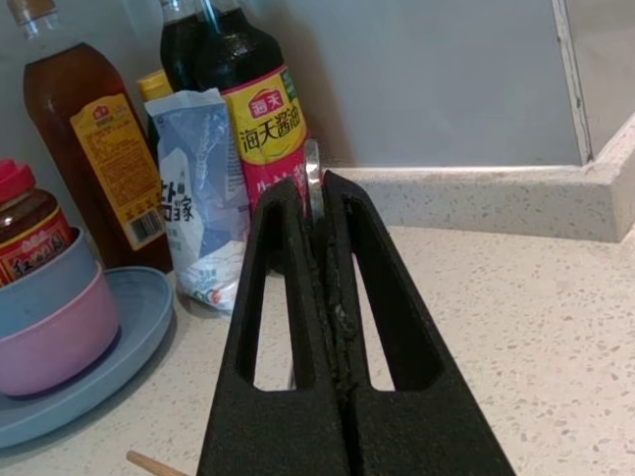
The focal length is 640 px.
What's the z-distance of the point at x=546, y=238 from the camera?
about 430 millimeters

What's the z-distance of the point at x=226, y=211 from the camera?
about 461 millimeters

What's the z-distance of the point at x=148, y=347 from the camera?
about 428 millimeters

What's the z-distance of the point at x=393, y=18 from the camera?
about 436 millimeters

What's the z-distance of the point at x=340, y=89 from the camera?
about 500 millimeters

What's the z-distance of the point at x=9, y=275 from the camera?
about 406 millimeters

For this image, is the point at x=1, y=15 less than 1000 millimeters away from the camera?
yep

